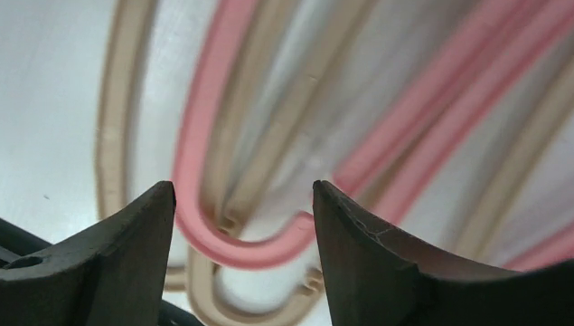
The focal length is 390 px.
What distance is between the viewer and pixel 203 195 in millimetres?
214

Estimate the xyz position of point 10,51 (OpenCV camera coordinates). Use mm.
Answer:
(-150, -61, 194)

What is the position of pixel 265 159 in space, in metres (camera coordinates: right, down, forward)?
(-0.012, -0.002, 0.213)

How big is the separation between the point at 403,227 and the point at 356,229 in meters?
0.143

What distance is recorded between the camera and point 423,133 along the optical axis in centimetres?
20.2

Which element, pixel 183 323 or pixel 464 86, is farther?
pixel 183 323

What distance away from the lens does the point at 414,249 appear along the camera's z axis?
8.7 cm

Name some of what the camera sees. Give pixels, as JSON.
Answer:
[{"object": "pink hanger", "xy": [245, 253]}]

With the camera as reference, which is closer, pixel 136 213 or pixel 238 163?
pixel 136 213

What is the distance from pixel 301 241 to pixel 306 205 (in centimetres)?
2.6

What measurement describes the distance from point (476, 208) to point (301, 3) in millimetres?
145

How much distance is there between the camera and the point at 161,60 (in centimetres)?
19.4

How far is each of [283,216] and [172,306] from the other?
0.107 m

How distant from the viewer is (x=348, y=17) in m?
0.183

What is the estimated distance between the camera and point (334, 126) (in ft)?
0.678

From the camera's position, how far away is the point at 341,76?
196 mm

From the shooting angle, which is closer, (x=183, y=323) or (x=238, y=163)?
(x=238, y=163)

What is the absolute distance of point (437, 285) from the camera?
5.6cm
